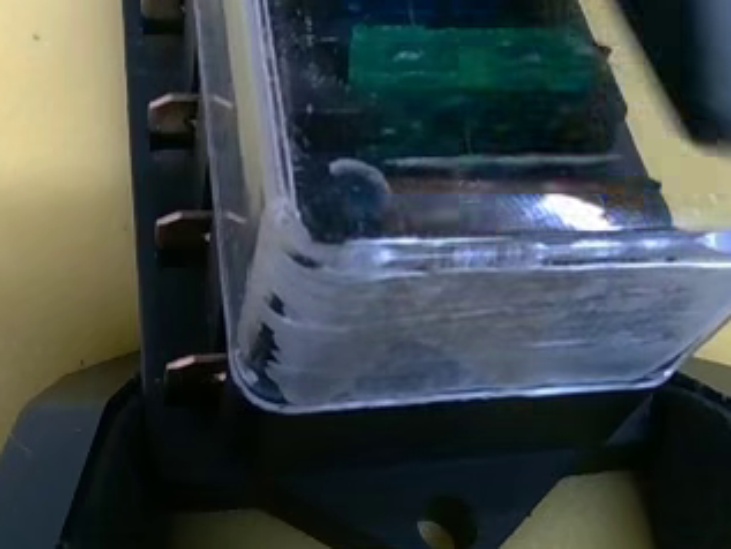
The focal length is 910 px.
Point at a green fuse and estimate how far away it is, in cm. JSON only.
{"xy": [462, 61], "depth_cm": 6.8}
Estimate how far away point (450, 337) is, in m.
0.074
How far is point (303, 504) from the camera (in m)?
0.082
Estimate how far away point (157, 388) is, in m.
0.081
